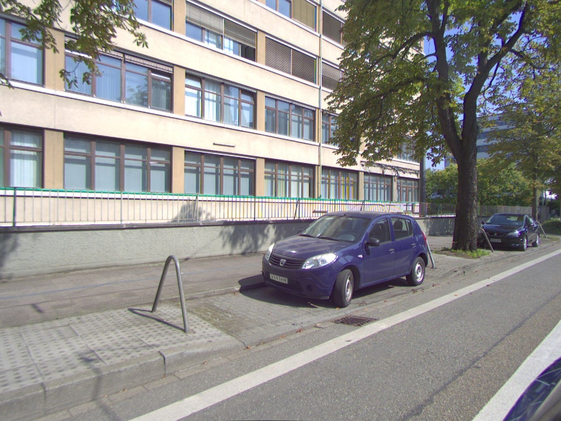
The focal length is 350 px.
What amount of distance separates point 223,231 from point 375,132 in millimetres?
7592

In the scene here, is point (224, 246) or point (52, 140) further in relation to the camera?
point (52, 140)

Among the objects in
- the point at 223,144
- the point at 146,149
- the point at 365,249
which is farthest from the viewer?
the point at 223,144

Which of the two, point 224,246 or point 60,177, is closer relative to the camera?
point 224,246

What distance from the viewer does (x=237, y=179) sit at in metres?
21.9

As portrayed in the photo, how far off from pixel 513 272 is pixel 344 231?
4635mm

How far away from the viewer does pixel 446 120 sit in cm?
1137

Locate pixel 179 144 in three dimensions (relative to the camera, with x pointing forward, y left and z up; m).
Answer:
(18.51, 5.44, 3.45)

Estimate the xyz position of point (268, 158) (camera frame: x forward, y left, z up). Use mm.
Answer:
(23142, 849, 3373)

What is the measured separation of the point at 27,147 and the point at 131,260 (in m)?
9.92

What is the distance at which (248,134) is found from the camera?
2176cm

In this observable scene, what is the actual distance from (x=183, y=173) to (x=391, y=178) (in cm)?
2274

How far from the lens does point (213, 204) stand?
20.0 metres

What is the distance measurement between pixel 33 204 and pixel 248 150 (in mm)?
11787

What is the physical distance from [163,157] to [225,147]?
12.4 feet

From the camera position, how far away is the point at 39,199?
46.3 ft

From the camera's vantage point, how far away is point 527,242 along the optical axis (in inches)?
552

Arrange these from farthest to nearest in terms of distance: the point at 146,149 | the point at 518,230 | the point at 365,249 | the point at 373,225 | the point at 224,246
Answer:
the point at 146,149
the point at 518,230
the point at 224,246
the point at 373,225
the point at 365,249

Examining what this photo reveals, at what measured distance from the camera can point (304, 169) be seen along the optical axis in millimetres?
25841

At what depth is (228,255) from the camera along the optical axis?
9.80m

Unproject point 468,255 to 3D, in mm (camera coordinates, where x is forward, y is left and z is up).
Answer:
(10864, -5716, -1329)

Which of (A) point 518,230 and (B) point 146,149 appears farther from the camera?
(B) point 146,149

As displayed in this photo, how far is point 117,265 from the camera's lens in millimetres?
7783
